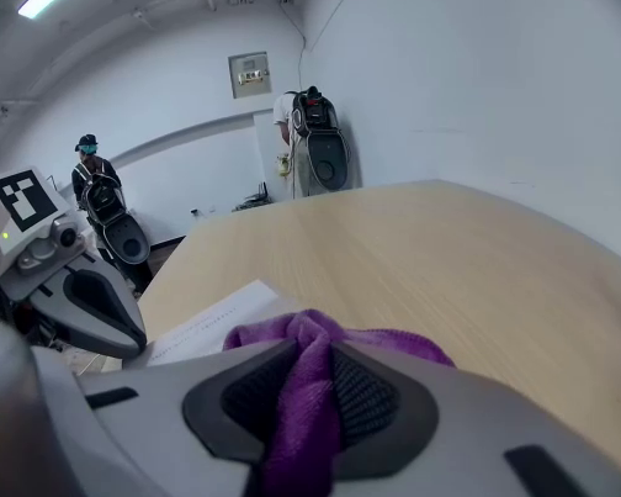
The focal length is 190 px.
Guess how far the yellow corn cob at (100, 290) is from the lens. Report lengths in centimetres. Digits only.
can't see any yellow corn cob
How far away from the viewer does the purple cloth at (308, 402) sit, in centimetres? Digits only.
8
